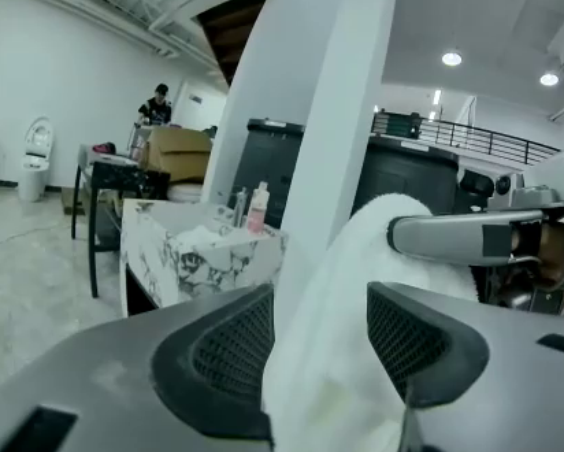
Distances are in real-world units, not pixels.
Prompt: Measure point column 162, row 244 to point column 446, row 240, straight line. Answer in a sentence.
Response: The vector from point column 162, row 244 to point column 446, row 240 has a length of 1.9 ft.

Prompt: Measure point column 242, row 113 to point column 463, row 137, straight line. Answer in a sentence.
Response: The vector from point column 242, row 113 to point column 463, row 137 has a length of 20.9 ft.

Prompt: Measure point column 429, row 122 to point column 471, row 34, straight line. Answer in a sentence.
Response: The vector from point column 429, row 122 to point column 471, row 34 has a length of 9.2 ft.

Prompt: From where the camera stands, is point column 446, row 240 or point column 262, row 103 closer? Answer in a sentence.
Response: Of point column 446, row 240 and point column 262, row 103, the one in front from the camera's view is point column 446, row 240.

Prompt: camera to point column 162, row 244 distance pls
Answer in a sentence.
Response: The depth of point column 162, row 244 is 1.7 ft.

